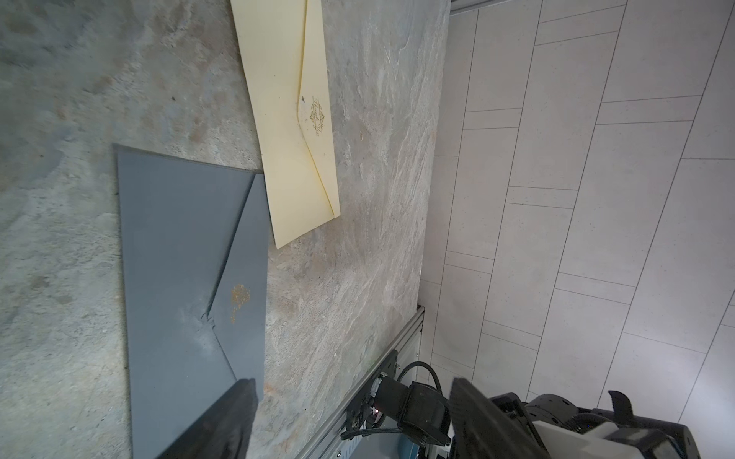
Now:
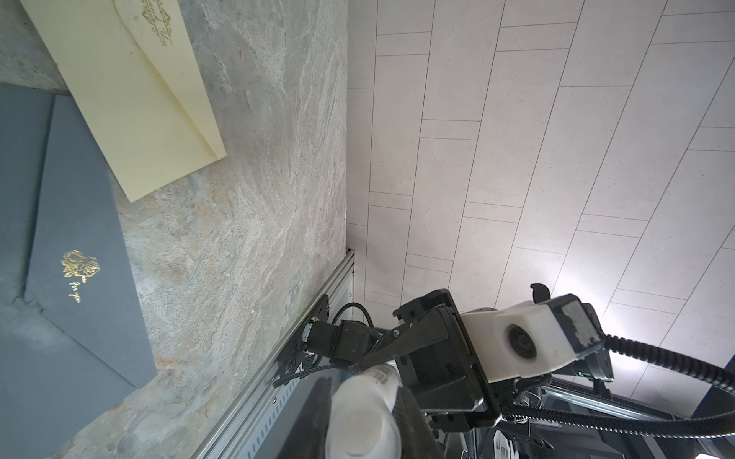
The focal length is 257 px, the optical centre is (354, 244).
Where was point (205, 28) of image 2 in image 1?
[342, 121]
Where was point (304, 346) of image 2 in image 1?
[371, 402]
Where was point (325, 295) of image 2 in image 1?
[394, 350]
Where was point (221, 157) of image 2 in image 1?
[336, 216]
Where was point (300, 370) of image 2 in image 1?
[363, 427]
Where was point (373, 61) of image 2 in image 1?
[460, 133]
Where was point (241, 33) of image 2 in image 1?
[363, 122]
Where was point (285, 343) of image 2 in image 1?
[355, 394]
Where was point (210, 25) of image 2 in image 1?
[345, 118]
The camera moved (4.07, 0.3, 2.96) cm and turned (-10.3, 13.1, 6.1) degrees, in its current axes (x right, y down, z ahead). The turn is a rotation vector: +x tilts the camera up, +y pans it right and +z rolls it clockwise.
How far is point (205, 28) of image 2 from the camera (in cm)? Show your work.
Same point in image 1: (342, 121)
Lens distortion: small, but non-square pixels can throw off triangulation
Estimated depth: about 24.6 cm
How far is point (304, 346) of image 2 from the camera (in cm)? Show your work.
Same point in image 1: (371, 402)
Lens distortion: small, but non-square pixels can throw off triangulation
Estimated depth: about 52.0 cm
